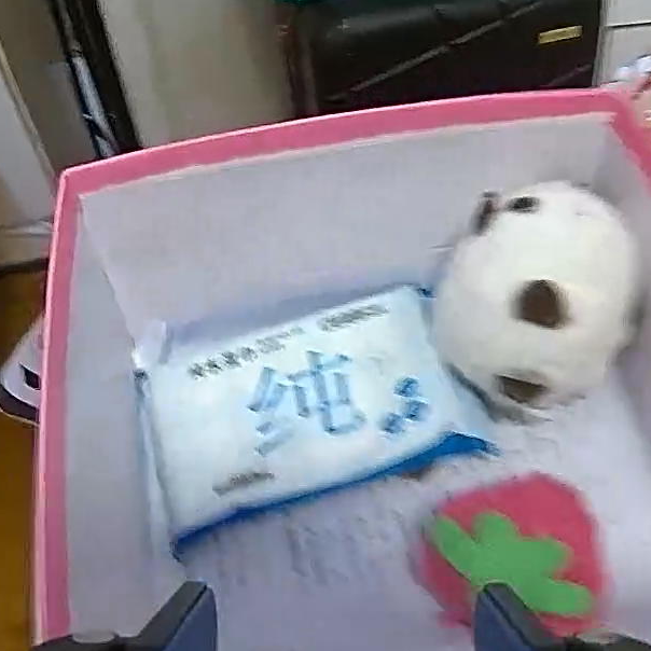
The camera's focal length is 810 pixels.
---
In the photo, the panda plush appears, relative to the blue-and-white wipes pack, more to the right.
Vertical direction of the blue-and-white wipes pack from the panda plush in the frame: down
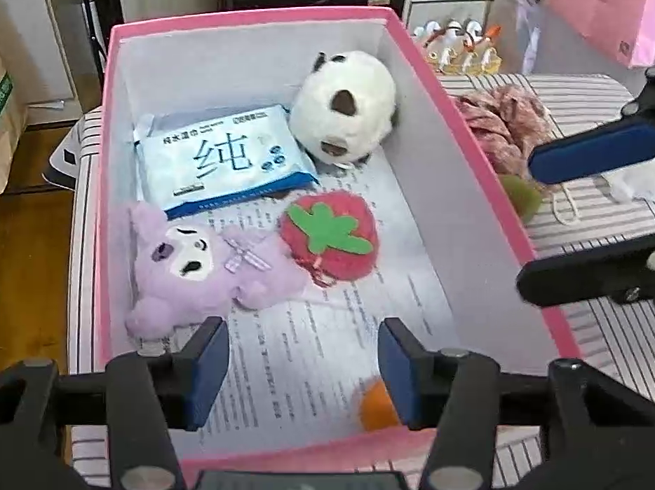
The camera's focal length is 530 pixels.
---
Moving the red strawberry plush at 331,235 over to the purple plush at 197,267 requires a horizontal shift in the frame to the left.
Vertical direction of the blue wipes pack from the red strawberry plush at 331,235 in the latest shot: up
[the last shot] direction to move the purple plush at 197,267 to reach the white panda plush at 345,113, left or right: right
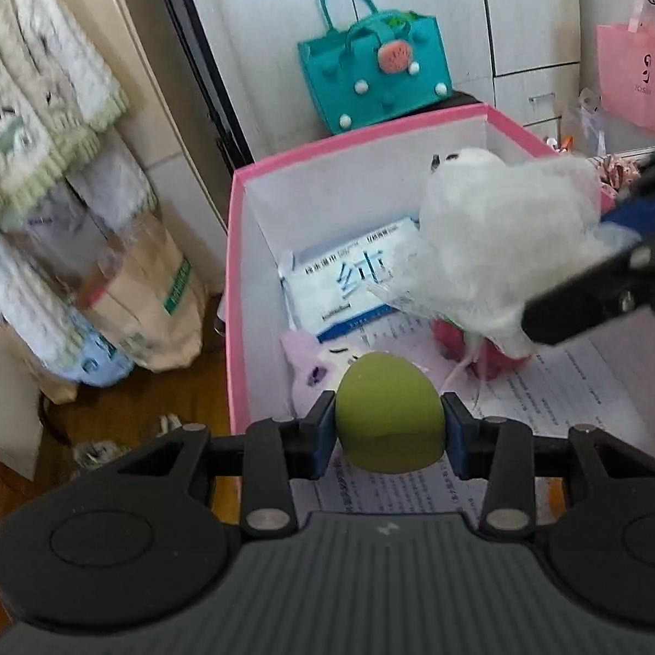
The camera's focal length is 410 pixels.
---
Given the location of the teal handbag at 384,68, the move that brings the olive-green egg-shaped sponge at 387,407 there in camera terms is 0 cm left, 50 cm up and 58 cm forward.
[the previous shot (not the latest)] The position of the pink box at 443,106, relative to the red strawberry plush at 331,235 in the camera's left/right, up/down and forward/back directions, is 7 cm right, 8 cm up and 1 cm back.
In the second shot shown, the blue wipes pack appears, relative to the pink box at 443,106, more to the left.
